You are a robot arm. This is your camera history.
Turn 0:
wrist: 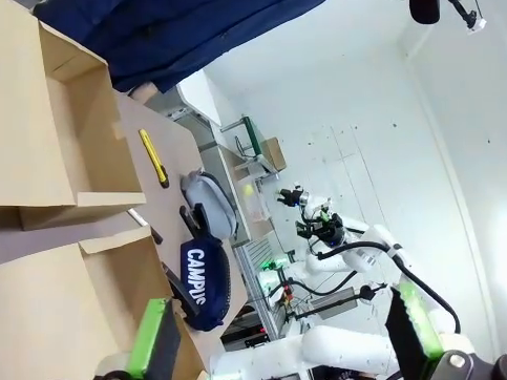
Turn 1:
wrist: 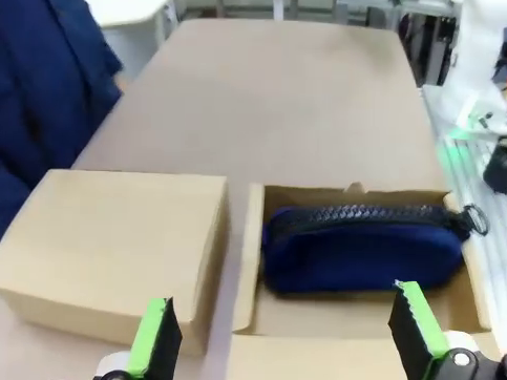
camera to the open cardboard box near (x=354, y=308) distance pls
1.3 feet
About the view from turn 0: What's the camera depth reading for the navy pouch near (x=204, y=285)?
2.5 feet
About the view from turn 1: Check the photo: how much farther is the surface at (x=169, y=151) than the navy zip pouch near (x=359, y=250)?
0.8 feet
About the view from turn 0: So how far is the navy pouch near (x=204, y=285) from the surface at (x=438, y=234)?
9.5 feet
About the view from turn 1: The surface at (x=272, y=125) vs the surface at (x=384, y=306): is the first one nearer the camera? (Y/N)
N
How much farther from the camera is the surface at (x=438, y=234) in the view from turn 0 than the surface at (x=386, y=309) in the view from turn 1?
8.7 feet
